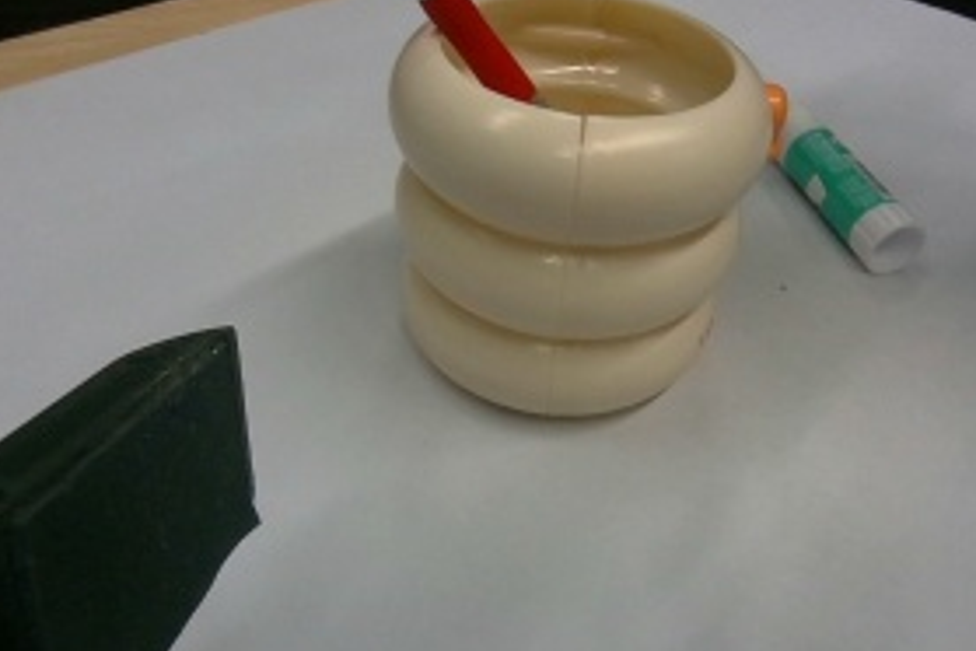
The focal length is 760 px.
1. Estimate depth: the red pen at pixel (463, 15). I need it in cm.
Looks like 19.3 cm.
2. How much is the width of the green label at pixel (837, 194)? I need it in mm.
22 mm or so.
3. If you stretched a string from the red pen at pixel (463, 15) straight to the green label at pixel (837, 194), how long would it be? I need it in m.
Just about 0.185 m.
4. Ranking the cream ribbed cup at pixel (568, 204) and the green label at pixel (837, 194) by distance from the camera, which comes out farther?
the green label
